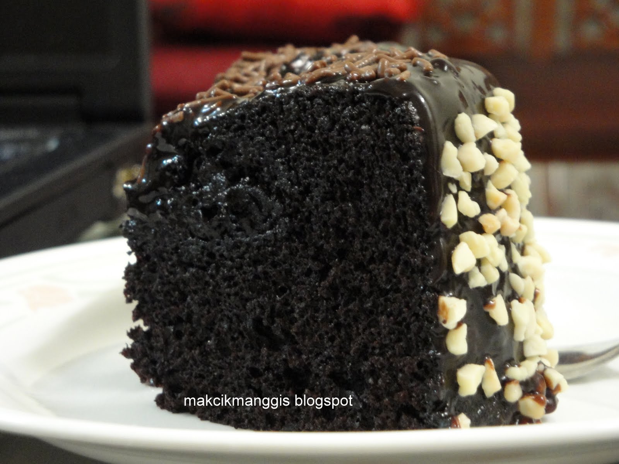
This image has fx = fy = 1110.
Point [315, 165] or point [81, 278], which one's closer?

Point [315, 165].

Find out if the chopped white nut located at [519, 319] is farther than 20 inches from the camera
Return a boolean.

False

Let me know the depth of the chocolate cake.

Approx. 9.4 inches.

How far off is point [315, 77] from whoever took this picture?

Approx. 9.3 inches.

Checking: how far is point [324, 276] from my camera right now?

Approx. 9.6 inches.

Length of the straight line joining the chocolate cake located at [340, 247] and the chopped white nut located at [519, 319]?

Approx. 1.7 inches.

